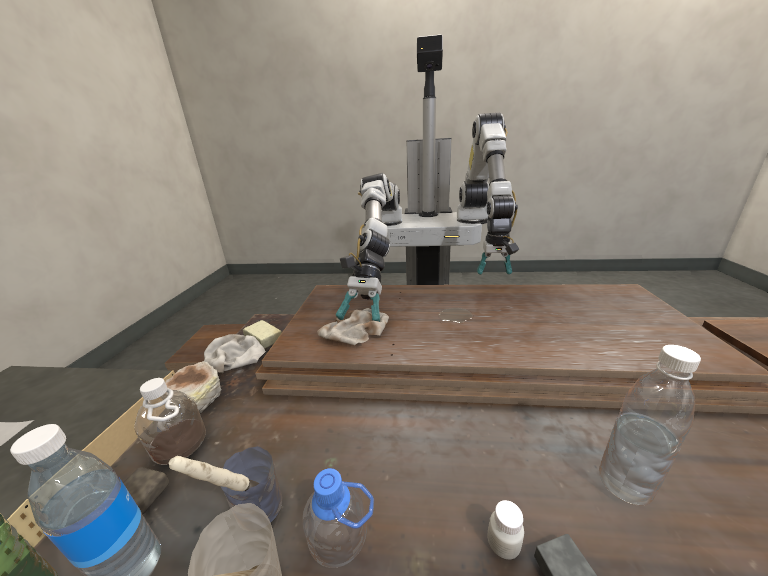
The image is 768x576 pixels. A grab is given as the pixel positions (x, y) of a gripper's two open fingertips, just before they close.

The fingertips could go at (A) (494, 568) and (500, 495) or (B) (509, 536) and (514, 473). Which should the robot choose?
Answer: A

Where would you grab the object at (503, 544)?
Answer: [[480, 518], [533, 546]]

